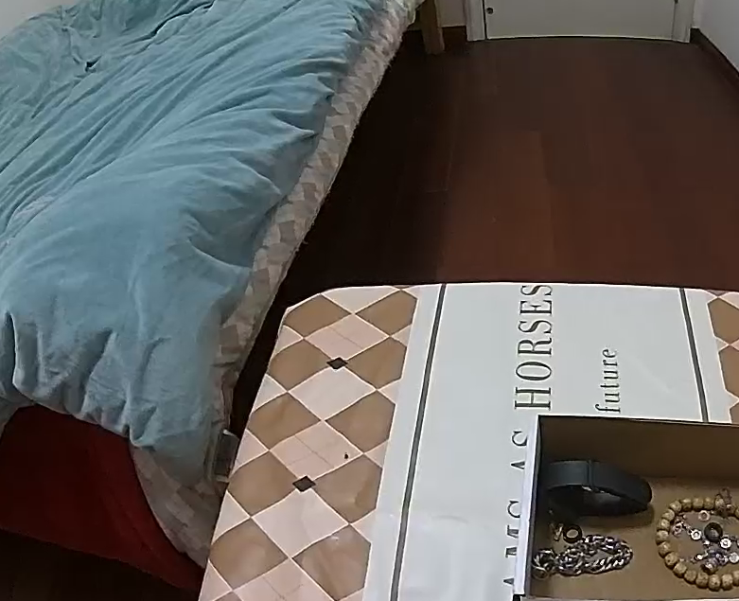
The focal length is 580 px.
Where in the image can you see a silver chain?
(584,557)

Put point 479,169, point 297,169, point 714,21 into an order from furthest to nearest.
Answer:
point 714,21 > point 479,169 > point 297,169

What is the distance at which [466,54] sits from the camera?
2.22m

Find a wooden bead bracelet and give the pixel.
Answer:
[712, 542]

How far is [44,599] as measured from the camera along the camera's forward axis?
0.91 m

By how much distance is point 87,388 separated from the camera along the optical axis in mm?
461

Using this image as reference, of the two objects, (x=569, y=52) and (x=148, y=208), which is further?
(x=569, y=52)

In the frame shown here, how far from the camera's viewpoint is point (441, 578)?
0.35 metres

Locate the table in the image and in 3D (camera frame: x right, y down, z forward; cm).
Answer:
[330,519], at (-3.2, 15.8, 40.8)

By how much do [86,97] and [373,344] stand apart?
3.423 feet

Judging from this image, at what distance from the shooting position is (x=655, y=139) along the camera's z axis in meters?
1.53

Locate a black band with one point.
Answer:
(594,483)

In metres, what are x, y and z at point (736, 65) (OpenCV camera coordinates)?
(1.225, -0.944, 1.692)

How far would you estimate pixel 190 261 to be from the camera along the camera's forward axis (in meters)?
0.52

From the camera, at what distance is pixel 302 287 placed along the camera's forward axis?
4.374 ft

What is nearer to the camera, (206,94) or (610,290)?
(610,290)

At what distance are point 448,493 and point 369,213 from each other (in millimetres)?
1140

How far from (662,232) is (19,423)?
128.3cm

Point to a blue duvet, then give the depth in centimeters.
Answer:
[74,226], 50.6 centimeters

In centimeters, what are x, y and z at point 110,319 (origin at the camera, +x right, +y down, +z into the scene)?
(-22.2, 0.4, 46.4)

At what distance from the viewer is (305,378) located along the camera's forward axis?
1.693ft

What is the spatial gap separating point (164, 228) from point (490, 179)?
3.682ft
